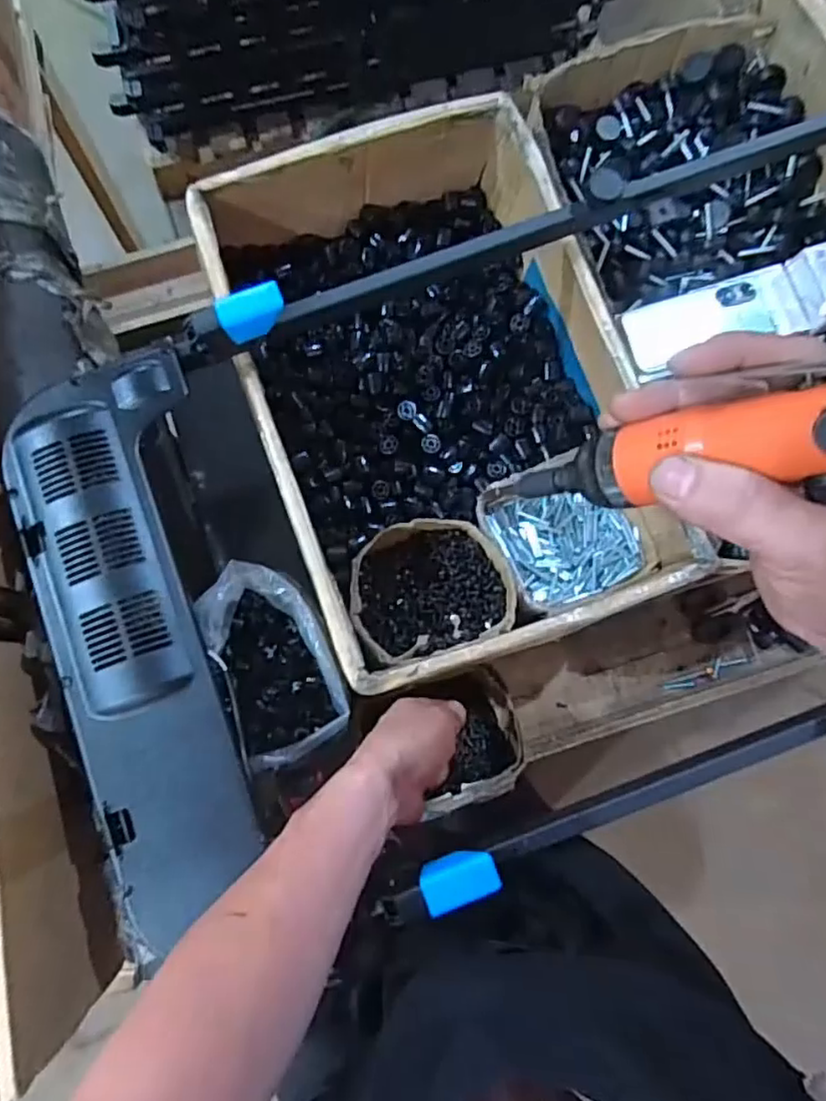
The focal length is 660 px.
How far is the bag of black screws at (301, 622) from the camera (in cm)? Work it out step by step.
Endpoints: (233, 560), (303, 758)
Physical size ~ 19.2 cm
Size in the image = sqrt((303 - 233)**2 + (758 - 560)**2) = 210 px
Distance = focal length * physical size / size in the image = 660 * 19.2 / 210 = 60.3 cm
